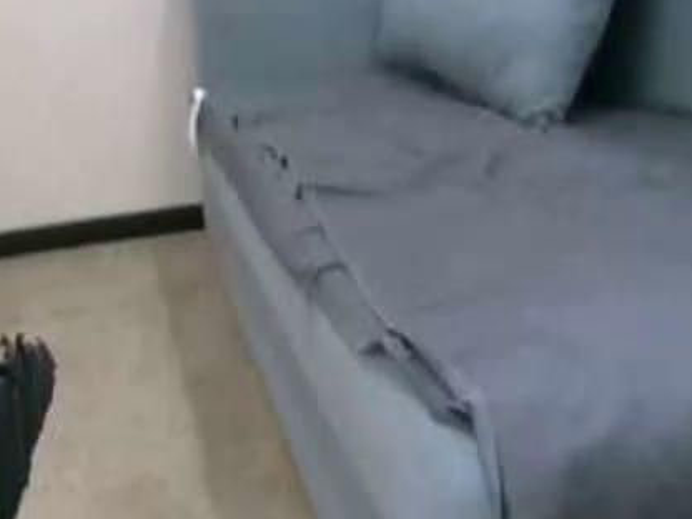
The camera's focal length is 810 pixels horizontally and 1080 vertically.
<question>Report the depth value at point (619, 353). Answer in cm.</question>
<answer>It's 62.2cm away.</answer>
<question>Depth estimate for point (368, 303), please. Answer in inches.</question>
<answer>Somewhere near 28.6in.</answer>
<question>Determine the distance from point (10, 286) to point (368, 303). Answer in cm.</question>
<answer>That's roughly 120.3cm.</answer>
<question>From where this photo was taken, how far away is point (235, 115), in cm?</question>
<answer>Depth: 132.2cm.</answer>
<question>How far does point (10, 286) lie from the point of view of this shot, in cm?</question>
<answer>The depth is 168.7cm.</answer>
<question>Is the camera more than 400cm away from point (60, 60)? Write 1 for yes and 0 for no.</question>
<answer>0</answer>
